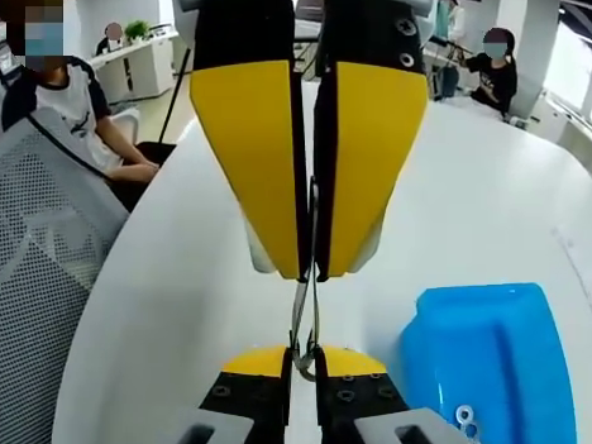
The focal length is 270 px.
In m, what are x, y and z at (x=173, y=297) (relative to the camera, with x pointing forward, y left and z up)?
(0.191, 0.097, -0.060)

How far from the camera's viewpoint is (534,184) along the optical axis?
349 millimetres

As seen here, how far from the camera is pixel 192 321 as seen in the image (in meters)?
0.18

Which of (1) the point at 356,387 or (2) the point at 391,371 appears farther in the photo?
(2) the point at 391,371

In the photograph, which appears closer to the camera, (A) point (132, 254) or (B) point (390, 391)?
(B) point (390, 391)

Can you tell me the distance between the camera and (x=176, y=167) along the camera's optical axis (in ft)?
1.04

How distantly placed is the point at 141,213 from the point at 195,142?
153 millimetres

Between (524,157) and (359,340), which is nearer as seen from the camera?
(359,340)

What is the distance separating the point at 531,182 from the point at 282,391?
21.19 inches

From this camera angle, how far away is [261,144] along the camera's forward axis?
1.93 inches

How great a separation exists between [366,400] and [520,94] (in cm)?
237.1

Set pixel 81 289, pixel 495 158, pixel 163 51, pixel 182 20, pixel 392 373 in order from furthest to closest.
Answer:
pixel 163 51 > pixel 495 158 > pixel 81 289 > pixel 392 373 > pixel 182 20

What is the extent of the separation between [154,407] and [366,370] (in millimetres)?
148

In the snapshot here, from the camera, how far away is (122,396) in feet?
0.42

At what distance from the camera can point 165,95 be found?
2.72m

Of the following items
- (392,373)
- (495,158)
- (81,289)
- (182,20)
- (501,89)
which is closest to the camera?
(182,20)

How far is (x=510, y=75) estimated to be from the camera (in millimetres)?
1227

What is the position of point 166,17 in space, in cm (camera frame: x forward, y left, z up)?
(311.5, 222.7, 344.6)

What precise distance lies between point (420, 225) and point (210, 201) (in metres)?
0.22

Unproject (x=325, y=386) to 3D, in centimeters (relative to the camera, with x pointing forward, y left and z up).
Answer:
(7.2, -0.9, -5.2)

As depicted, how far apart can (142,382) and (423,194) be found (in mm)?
338

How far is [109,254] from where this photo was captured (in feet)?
0.70

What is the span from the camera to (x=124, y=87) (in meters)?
2.62
